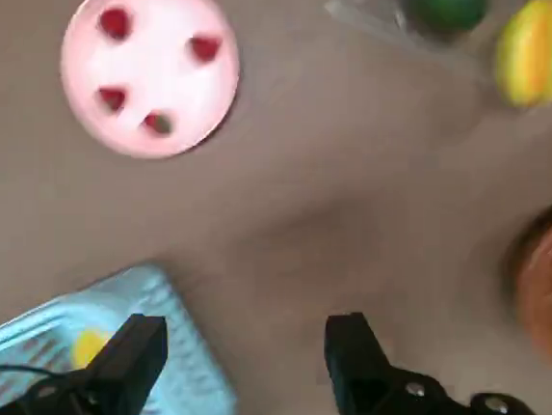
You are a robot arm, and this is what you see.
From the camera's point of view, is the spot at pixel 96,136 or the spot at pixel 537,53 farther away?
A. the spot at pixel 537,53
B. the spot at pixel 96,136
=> B
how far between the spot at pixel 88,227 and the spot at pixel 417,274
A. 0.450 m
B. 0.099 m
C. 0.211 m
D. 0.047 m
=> A
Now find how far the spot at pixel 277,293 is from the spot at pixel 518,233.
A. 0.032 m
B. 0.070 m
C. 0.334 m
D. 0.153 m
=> C
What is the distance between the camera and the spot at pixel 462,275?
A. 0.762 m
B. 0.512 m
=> B
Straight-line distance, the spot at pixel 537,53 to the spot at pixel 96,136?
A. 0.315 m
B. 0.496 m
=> B
